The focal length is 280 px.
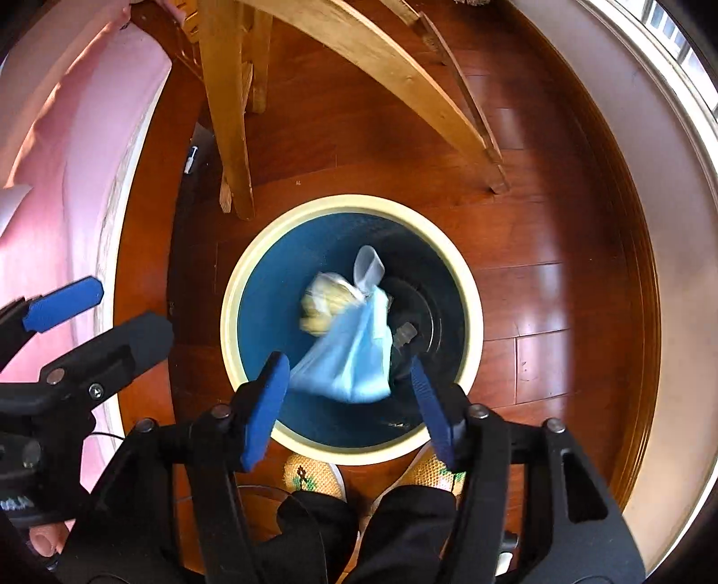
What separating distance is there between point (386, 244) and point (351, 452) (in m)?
0.221

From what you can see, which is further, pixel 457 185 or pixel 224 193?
pixel 457 185

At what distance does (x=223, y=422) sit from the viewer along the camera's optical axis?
0.069m

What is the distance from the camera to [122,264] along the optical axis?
1.040 ft

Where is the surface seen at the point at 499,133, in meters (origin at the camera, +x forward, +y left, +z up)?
(0.476, -0.322, 0.324)

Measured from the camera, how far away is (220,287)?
0.563 m

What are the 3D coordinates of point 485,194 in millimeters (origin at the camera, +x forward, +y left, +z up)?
(466, -257, 169)

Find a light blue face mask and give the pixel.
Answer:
(355,355)

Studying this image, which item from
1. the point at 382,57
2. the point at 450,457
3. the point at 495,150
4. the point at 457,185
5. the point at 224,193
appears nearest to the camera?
the point at 450,457

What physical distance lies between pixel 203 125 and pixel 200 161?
135mm

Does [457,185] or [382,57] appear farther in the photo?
[457,185]

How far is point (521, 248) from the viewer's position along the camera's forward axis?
0.440 meters

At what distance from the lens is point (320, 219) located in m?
0.259

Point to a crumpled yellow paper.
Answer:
[326,306]

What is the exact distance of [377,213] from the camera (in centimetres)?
24.2

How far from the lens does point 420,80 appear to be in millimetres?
208

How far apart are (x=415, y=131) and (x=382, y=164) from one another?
11.0cm

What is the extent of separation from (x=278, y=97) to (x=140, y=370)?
78.3 cm

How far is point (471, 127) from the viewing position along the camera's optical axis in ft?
0.960
